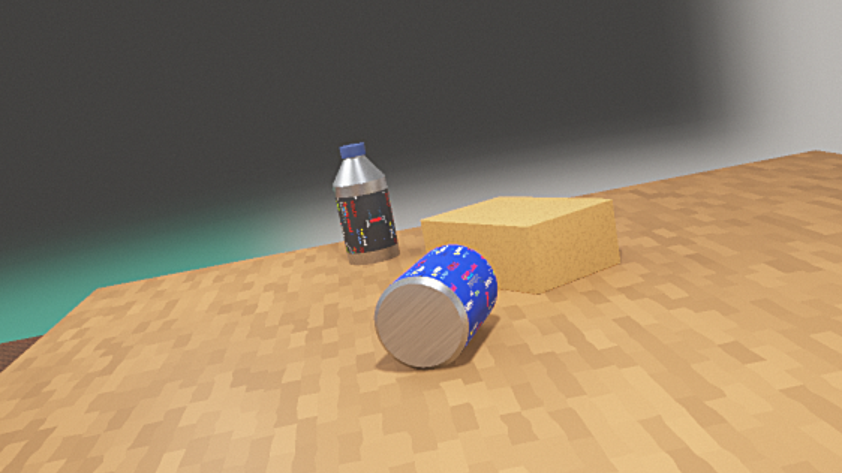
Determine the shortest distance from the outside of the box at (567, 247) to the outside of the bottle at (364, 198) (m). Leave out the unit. 0.15
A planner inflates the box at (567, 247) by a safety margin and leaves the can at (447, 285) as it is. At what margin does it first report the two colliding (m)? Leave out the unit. 0.08
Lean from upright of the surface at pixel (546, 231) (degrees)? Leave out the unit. 0
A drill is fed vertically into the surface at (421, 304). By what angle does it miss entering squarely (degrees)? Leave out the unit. 90
